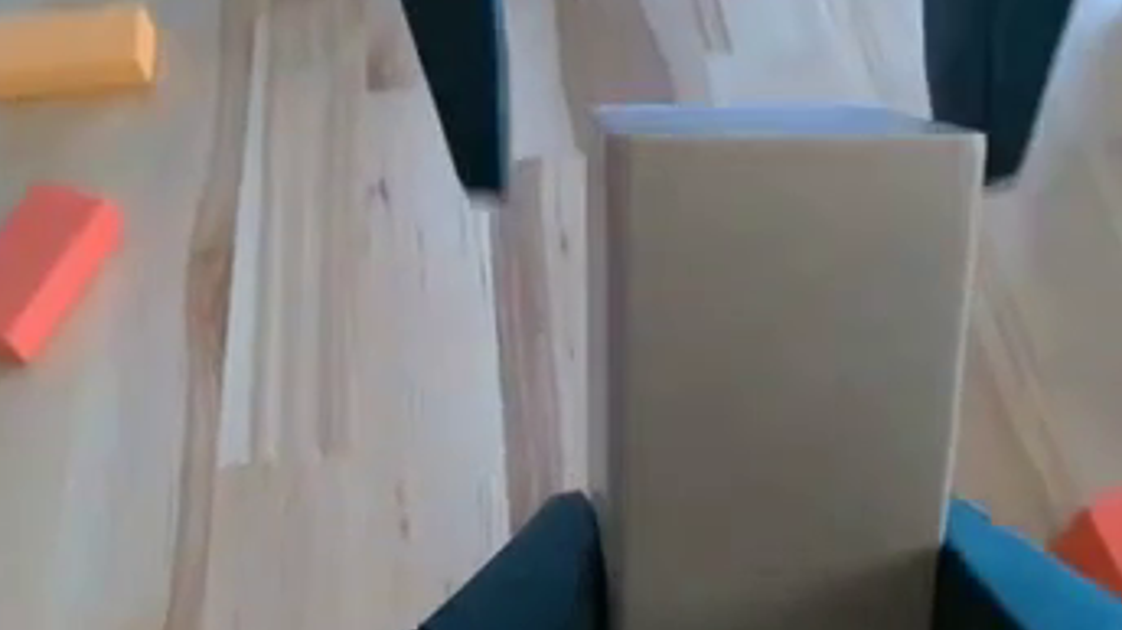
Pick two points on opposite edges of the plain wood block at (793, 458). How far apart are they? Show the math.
Real size ≈ 2.8 cm
Edge pixels: (608, 458), (950, 458)
Apparent size = 950 - 608 = 342 px
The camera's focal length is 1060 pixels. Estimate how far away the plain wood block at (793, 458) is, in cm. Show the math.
Distance = focal length × real size / apparent size = 1060 × 2.8 / 342 = 8.7 cm
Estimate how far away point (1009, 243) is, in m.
0.375
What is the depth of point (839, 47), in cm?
42.6
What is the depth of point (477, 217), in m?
0.374
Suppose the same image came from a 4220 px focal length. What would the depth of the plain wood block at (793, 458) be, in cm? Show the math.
Distance = focal length × real size / apparent size = 4220 × 2.8 / 342 = 34.5 cm
